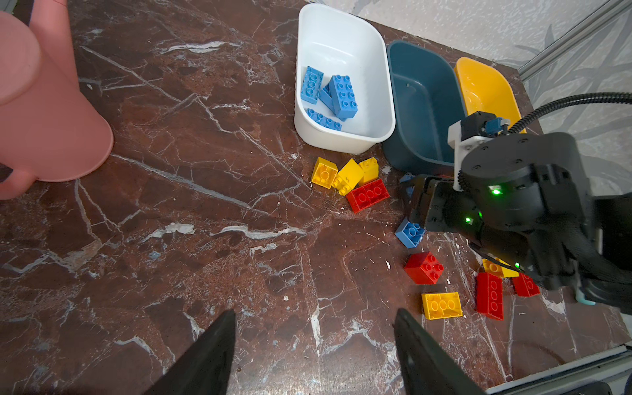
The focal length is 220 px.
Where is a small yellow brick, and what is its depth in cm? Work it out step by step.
Position in the image: (326, 169)
Edge pixels: (319, 185), (329, 161)
Size in pixels = √((329 − 319)² + (185 − 161)²) = 26 px
Physical size ≈ 3.8 cm
Depth = focal length × physical size / size in pixels = 220 × 3.8 / 26 = 32.2 cm
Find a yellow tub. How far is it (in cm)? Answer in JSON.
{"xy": [486, 89], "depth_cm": 53.8}
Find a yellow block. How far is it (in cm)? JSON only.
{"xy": [442, 305], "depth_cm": 33.6}
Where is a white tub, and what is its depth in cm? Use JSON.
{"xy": [341, 44], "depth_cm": 43.5}
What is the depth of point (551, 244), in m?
0.187
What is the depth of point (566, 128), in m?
0.631
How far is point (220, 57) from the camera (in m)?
0.364
